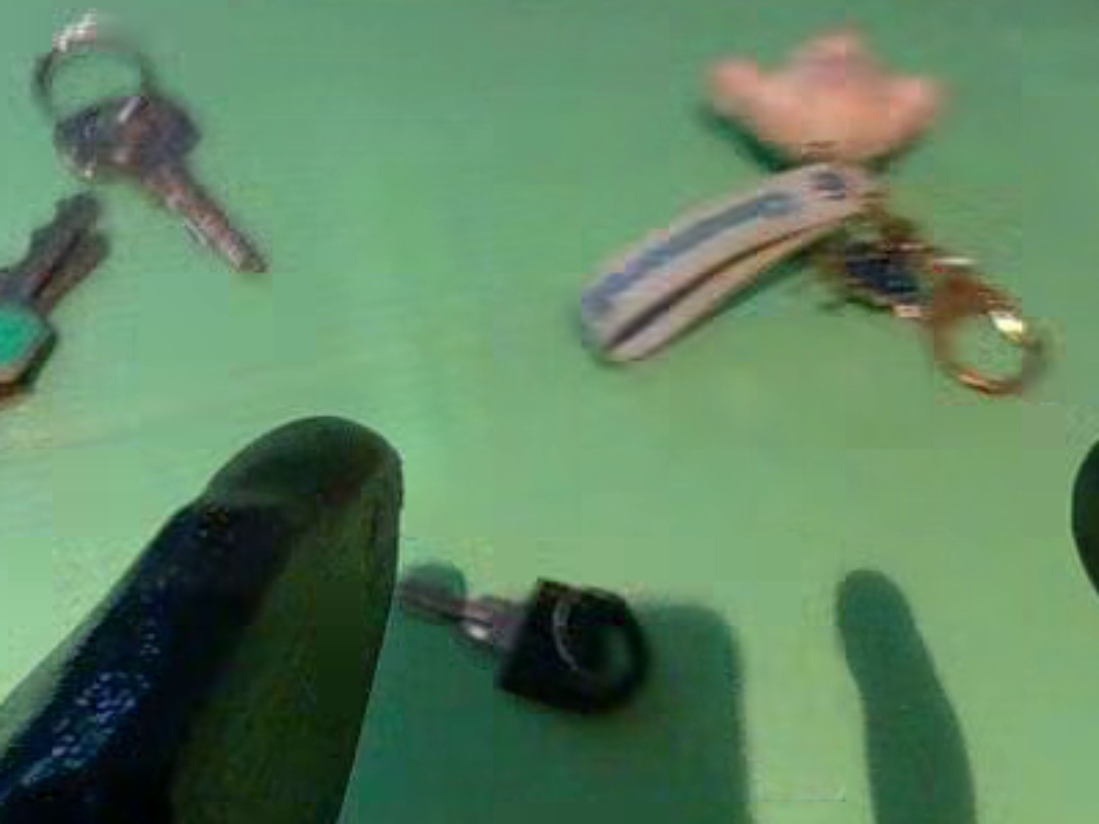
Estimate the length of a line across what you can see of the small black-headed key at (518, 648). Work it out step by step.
Real size: about 1.5 cm
Edge pixels: (510, 694), (528, 599)
Size in pixels = sqrt((528 - 510)^2 + (694 - 599)^2) = 97 px
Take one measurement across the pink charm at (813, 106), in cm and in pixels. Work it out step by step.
Real size: about 4.0 cm
Edge pixels: (742, 125), (924, 79)
Size in pixels = sqrt((924 - 742)^2 + (125 - 79)^2) = 188 px
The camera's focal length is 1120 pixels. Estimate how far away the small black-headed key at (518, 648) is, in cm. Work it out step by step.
Distance from the camera = focal length * real size / size in pixels = 1120 * 1.5 / 97 = 17.3 cm
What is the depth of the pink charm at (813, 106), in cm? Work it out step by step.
Distance from the camera = focal length * real size / size in pixels = 1120 * 4.0 / 188 = 23.8 cm
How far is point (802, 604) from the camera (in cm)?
19.4
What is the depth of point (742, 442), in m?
0.21
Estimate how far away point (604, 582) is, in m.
0.19
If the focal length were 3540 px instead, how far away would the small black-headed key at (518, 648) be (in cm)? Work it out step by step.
Distance from the camera = focal length * real size / size in pixels = 3540 * 1.5 / 97 = 54.7 cm
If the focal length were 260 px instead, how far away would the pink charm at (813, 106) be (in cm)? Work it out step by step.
Distance from the camera = focal length * real size / size in pixels = 260 * 4.0 / 188 = 5.5 cm
